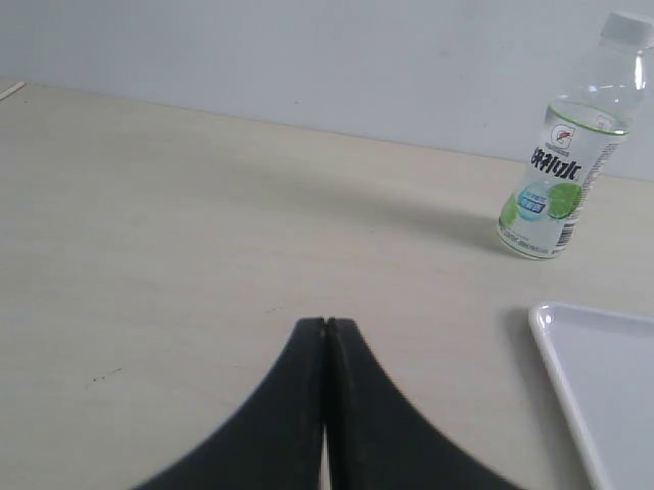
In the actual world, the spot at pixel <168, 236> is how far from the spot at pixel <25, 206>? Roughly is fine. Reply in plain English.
Somewhere around 13 centimetres.
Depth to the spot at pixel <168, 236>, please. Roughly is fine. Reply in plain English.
Close to 43 centimetres.
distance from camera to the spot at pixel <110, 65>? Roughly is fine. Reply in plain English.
About 65 centimetres.
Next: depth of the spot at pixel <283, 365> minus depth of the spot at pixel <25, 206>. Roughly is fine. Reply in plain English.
-34 centimetres, approximately.
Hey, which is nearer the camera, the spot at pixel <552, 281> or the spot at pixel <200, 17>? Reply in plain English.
The nearer one is the spot at pixel <552, 281>.
